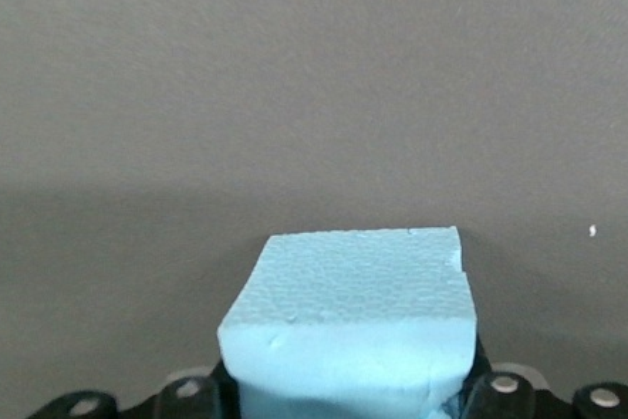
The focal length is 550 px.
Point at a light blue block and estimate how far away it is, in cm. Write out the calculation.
Pixel: (347, 333)
Edges: (226, 364), (473, 355)
Size in the image = √((473 - 226)² + (364 - 355)²) = 247 px
Actual size ≈ 5.6 cm
Depth = focal length · actual size / size in the image = 550 · 5.6 / 247 = 12.5 cm
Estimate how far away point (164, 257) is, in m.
0.18
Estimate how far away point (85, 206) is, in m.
0.18
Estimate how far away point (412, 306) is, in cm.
12.8
